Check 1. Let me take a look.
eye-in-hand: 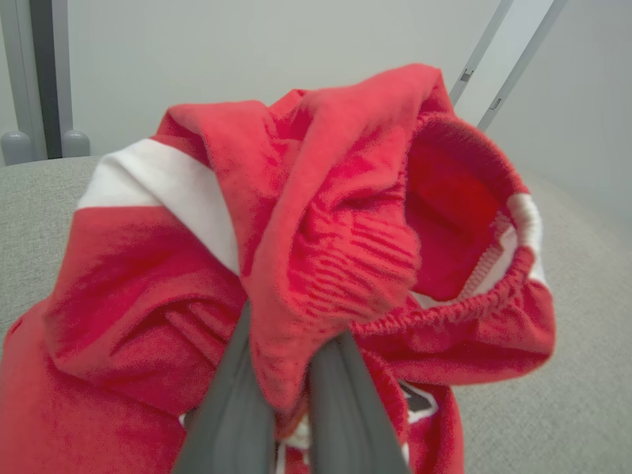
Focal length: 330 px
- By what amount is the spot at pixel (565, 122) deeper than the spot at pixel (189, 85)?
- Roughly 229 mm farther from the camera.
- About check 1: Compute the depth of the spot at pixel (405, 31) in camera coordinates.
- 766 mm from the camera.
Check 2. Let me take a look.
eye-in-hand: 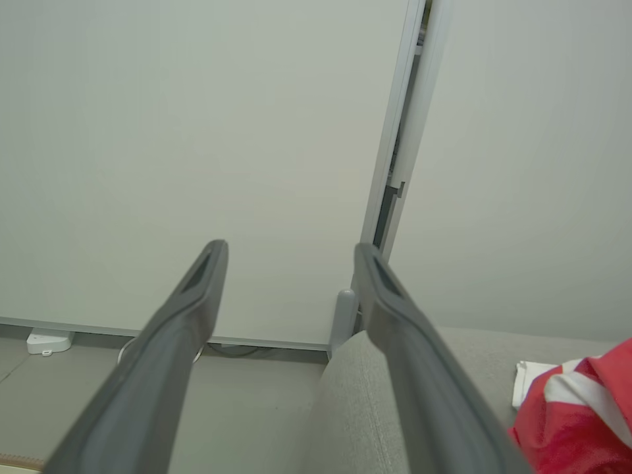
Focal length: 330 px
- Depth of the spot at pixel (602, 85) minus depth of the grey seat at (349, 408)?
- About 259 mm.
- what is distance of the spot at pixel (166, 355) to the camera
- 65 mm.
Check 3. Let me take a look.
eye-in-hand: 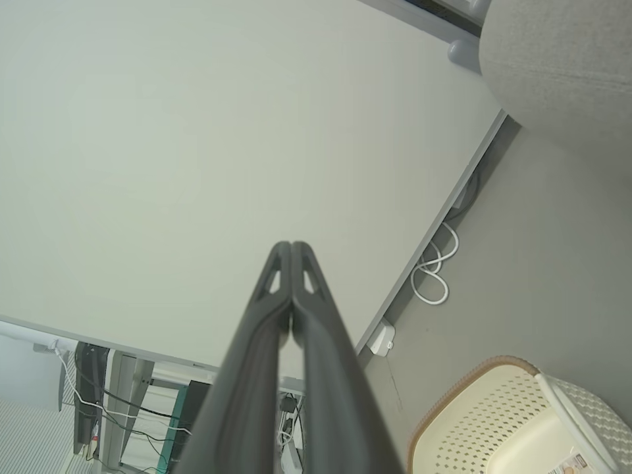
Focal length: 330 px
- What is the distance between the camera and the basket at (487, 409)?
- Depth: 495 mm.
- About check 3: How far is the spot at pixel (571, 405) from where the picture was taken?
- 337 mm, roughly.
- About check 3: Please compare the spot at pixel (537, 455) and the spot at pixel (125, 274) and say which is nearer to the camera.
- I'd say the spot at pixel (537, 455).
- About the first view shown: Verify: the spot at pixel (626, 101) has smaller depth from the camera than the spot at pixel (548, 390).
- No.
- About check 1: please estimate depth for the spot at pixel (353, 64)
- Maybe 736 mm.
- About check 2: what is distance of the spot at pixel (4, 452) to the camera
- It's 501 mm away.
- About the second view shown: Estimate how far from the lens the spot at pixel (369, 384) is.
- That's 365 mm.
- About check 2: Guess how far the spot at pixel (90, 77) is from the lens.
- Looks like 538 mm.
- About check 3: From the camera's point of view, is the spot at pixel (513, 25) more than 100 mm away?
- Yes.
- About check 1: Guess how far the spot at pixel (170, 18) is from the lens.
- That's 462 mm.
